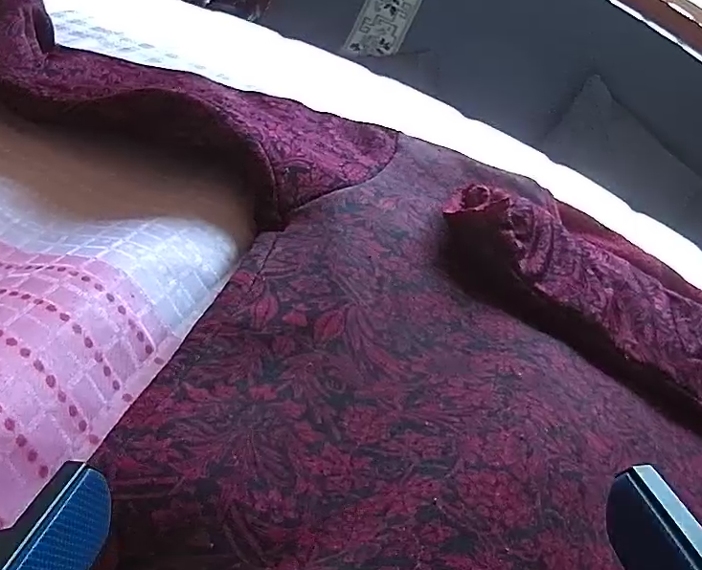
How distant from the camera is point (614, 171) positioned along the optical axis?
1.147 metres

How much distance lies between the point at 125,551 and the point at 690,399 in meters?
0.268

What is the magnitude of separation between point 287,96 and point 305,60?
4.14 inches

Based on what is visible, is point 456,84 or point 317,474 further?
point 456,84

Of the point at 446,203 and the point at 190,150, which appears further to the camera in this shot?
the point at 446,203

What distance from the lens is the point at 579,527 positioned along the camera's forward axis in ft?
0.548

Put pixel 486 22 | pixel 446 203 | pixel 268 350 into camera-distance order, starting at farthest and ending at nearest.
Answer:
pixel 486 22
pixel 446 203
pixel 268 350

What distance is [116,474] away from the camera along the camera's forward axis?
5.34 inches

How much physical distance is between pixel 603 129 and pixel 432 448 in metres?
1.150

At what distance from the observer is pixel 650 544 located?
3.31 inches

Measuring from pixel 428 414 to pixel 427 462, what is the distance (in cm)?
2.7

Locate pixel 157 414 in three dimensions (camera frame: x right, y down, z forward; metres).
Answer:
(-0.054, 0.036, 0.158)

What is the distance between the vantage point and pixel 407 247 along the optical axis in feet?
0.905

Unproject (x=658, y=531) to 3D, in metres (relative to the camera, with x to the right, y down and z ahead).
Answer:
(0.051, 0.041, 0.082)

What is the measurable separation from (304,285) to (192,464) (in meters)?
0.095

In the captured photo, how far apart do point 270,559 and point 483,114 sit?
4.061 feet

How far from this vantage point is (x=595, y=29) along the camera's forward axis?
1134mm

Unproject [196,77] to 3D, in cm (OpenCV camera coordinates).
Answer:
(-10.3, -13.8, 36.8)

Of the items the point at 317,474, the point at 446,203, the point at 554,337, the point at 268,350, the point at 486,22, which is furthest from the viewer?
the point at 486,22

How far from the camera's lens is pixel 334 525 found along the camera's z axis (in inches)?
5.73

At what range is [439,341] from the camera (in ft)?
0.757

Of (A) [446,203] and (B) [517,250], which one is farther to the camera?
(A) [446,203]

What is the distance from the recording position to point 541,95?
1.203 metres
